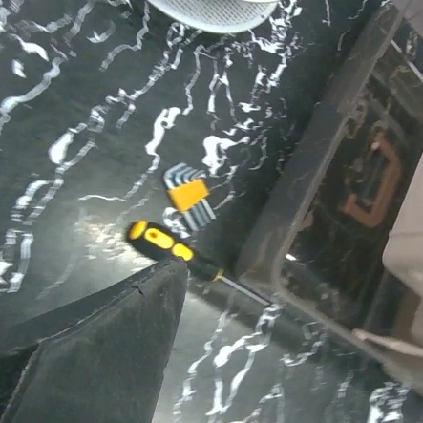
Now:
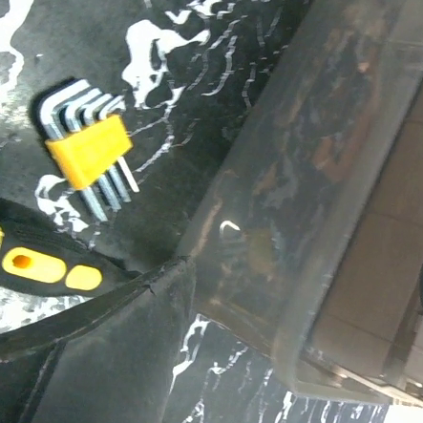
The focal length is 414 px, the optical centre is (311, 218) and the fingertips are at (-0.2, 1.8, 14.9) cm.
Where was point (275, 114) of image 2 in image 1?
[304, 179]
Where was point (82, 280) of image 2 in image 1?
[182, 252]
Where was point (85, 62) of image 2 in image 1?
[184, 156]
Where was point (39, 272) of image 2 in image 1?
[161, 241]
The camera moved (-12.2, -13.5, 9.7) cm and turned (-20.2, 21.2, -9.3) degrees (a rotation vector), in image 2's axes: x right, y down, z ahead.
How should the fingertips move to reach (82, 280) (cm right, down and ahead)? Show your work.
Same point in image 1: (182, 252)
Lens distortion: small
With the camera's turn undone = (182, 252) rotated by (20.2, -21.2, 9.3) degrees = (-23, 49)
Parallax in y = 49 - 280 = -231 px
Pixels from centre = 49 - 218 = -169 px
Depth = (focal length * move down - pixels from centre * move ahead) / parallax = (414 * (-13.5) - (-169) * 9.7) / (-231) = (-5589 - (-1639.3)) / (-231) = -3949.7 / (-231) = 17.1 cm
Right of the camera = (x - centre x) * depth / focal length = (82 - 311) * 17.1 / 414 = -9.5 cm
Down from the camera = (y - centre y) * depth / focal length = (280 - 218) * 17.1 / 414 = 2.6 cm
From the fingertips = (right, down, depth) - fingertips = (-9.5, 2.6, 17.1) - (-0.2, 1.8, 14.9) = (-9.3, 0.8, 2.2) cm
If I closed now, would that point be between the fingertips? no
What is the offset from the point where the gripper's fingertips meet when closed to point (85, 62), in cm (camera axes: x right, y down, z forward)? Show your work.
Same point in image 1: (184, 156)
Lens distortion: small
With the camera's turn undone = (184, 156) rotated by (20.2, -21.2, 9.3) degrees = (-24, -92)
Parallax in y = -92 - 62 = -154 px
Pixels from centre = -92 - 218 = -310 px
Depth = (focal length * move down - pixels from centre * move ahead) / parallax = (414 * (-13.5) - (-310) * 9.7) / (-154) = (-5589 - (-3007)) / (-154) = -2582 / (-154) = 16.8 cm
Right of the camera = (x - centre x) * depth / focal length = (85 - 311) * 16.8 / 414 = -9.2 cm
Down from the camera = (y - centre y) * depth / focal length = (62 - 218) * 16.8 / 414 = -6.3 cm
From the fingertips = (right, down, depth) - fingertips = (-9.2, -6.3, 16.8) - (-0.2, 1.8, 14.9) = (-9.0, -8.1, 1.9) cm
If I closed now, would that point be between the fingertips? no
